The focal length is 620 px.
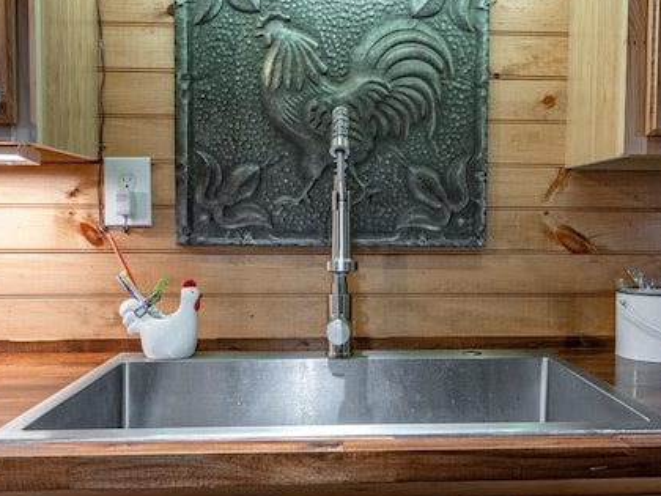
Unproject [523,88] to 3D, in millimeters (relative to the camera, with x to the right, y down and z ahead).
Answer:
(416, -343, 1282)

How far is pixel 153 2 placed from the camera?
1.28 metres

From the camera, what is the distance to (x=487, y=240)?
1.30m

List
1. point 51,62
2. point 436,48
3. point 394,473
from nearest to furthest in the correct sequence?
point 394,473
point 51,62
point 436,48

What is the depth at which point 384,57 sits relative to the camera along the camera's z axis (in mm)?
1263

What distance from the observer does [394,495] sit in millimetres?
756

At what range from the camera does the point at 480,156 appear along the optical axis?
1281mm

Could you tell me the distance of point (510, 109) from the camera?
1.29 meters

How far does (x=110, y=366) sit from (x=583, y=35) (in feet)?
3.69

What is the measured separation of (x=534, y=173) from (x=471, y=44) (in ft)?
1.01

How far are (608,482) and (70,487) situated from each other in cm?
64

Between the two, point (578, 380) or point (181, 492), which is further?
point (578, 380)

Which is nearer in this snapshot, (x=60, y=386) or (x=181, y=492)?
(x=181, y=492)

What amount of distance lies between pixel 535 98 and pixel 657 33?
0.33 m

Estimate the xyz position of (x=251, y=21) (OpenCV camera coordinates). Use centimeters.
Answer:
(-16, -47, 127)

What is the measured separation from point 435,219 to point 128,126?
666 millimetres

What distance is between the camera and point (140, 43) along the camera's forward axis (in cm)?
129

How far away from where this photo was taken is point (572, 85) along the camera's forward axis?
49.3 inches

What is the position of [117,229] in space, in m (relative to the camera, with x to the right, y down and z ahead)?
(-0.44, -0.04, 1.32)

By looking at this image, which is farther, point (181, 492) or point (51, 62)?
point (51, 62)

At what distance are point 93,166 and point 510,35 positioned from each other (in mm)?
918

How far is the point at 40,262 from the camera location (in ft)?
4.34

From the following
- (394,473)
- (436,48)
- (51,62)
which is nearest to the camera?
(394,473)
